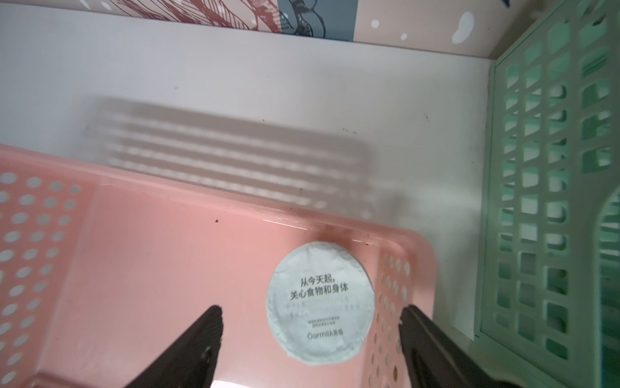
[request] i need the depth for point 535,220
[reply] 16.1 cm
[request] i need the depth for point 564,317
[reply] 13.6 cm
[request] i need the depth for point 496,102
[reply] 22.3 cm
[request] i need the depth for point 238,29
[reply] 26.7 cm
